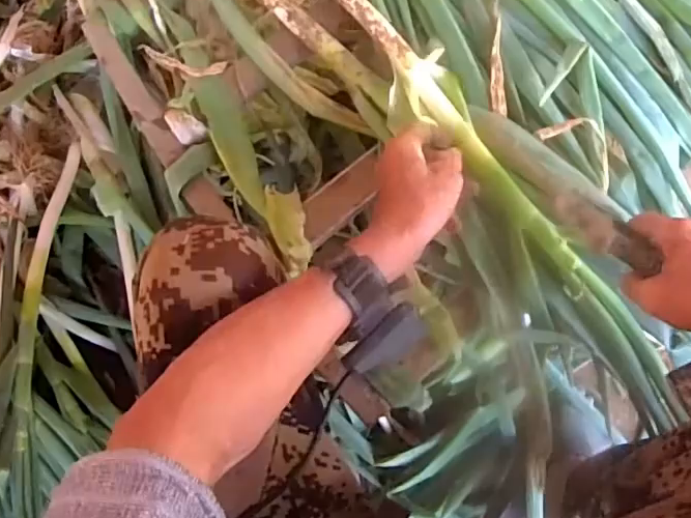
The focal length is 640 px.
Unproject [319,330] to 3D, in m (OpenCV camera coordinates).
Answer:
(-0.019, 0.050, 0.445)

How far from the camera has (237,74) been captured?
656mm

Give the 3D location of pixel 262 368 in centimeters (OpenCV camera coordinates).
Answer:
(-5.6, 7.2, 41.3)

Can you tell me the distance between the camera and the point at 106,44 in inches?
25.89

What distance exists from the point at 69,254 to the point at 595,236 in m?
0.755

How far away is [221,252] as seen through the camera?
0.454 metres

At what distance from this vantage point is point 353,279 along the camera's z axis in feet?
1.481

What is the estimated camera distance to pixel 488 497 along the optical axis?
835mm

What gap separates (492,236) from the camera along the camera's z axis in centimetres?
57.3

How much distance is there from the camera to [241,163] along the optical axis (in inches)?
24.66

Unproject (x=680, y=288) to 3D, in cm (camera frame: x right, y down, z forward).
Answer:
(23.1, 2.7, 40.4)

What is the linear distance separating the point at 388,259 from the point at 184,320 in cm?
15.6

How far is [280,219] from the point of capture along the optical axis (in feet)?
2.007

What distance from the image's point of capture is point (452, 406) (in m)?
0.879
